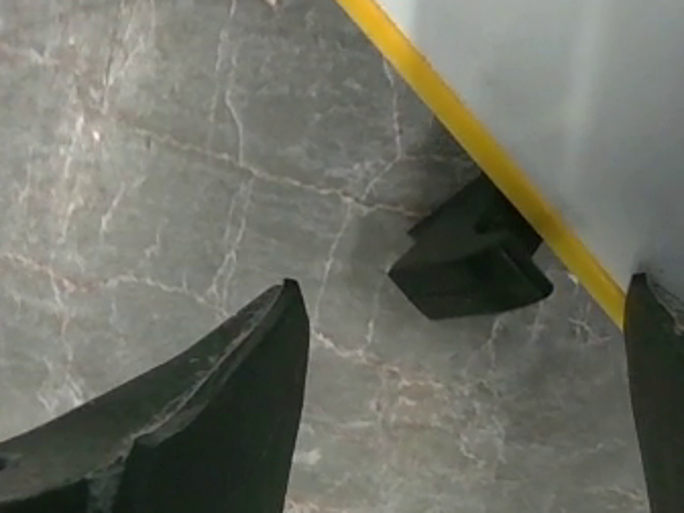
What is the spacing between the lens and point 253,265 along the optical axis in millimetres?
180

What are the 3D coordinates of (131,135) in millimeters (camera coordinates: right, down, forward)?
(-39, -23, 174)

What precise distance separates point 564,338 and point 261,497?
0.264 ft

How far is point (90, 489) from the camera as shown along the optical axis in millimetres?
72

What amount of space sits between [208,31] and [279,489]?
84 millimetres

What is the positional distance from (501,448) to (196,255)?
0.075 m

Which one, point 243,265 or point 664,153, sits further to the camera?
point 243,265

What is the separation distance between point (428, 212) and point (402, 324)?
0.024 meters

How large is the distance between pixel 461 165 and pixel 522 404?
0.053m

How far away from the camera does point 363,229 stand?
174 mm

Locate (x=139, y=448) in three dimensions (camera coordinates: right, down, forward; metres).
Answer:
(-0.018, 0.017, 0.083)

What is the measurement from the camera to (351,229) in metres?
0.175

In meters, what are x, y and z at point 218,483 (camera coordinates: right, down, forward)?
(-0.013, 0.025, 0.103)

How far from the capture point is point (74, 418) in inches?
3.79

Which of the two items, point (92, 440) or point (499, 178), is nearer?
point (92, 440)

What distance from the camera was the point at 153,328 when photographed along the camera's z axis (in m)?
0.187

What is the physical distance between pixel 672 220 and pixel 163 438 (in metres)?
0.112

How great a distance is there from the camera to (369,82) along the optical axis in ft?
0.540

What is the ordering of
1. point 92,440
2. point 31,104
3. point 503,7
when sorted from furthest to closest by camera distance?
point 31,104 > point 503,7 > point 92,440

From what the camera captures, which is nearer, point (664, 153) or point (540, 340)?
point (664, 153)

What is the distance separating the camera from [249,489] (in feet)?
0.376

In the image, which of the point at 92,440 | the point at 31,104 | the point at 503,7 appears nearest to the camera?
the point at 92,440

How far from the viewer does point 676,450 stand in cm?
10.9
